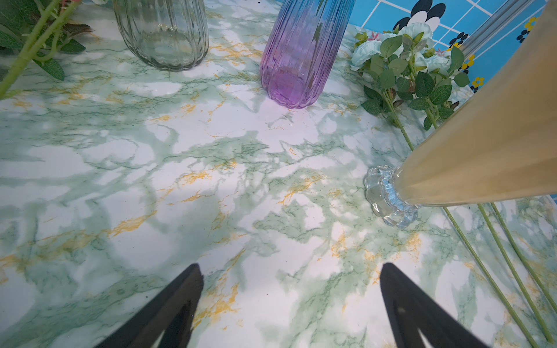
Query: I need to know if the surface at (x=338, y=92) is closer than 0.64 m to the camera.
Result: Yes
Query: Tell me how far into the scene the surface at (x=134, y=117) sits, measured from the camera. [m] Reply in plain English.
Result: The surface at (x=134, y=117) appears at a camera distance of 0.226 m.
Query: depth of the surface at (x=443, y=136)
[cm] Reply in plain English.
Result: The camera is separated from the surface at (x=443, y=136) by 19.6 cm.
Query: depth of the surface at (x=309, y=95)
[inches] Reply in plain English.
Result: From the viewpoint of this photo, the surface at (x=309, y=95) is 11.9 in away.
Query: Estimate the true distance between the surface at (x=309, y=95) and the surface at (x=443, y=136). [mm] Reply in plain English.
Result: The distance separating the surface at (x=309, y=95) and the surface at (x=443, y=136) is roughly 178 mm.
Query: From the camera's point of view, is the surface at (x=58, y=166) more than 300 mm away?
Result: No
